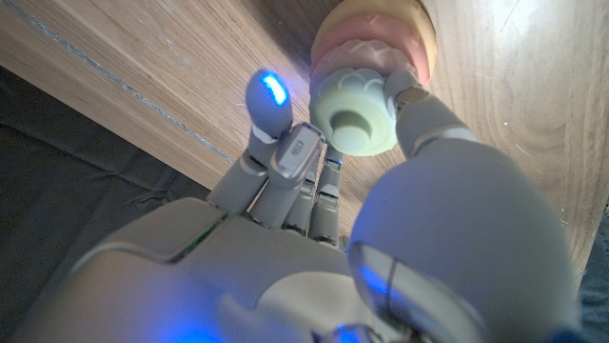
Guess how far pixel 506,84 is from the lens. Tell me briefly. Pixel 506,84 sits about 0.155 metres away.
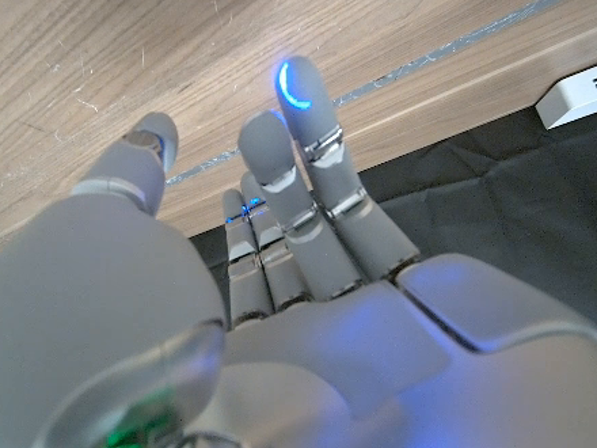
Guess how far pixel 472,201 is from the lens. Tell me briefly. Pixel 472,201 sits about 0.552 metres away.
